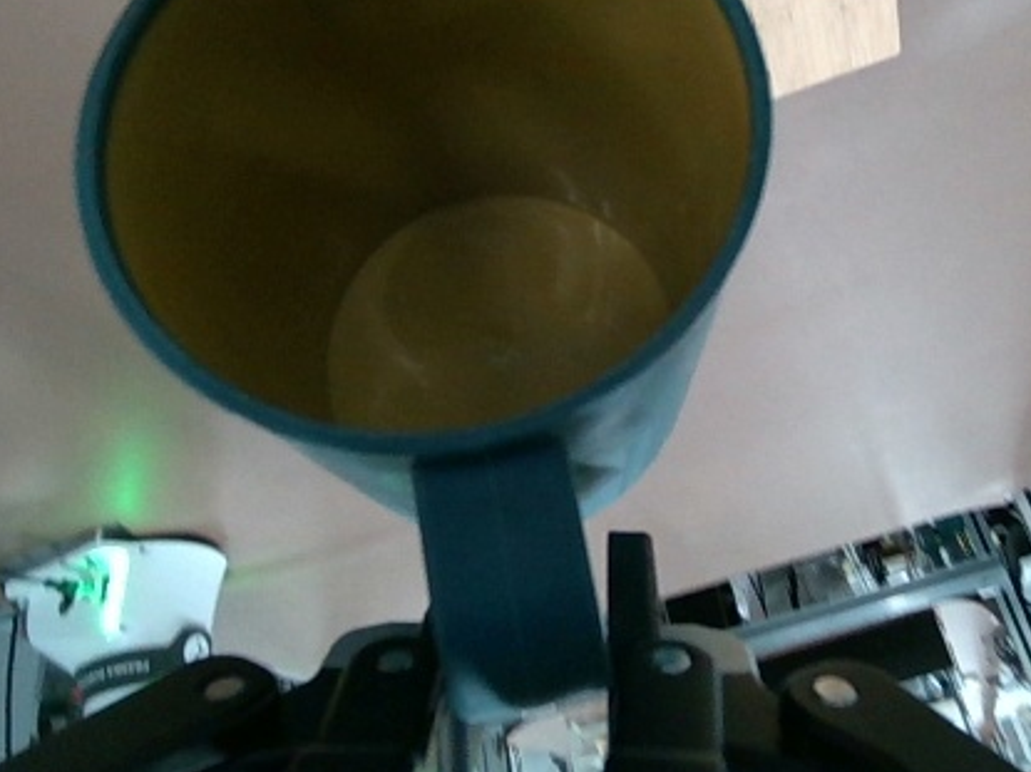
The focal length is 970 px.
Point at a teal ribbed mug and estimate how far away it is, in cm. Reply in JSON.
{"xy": [426, 135], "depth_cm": 17.4}
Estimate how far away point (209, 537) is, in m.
1.025
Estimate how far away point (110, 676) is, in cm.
92.8
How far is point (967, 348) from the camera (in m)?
1.011
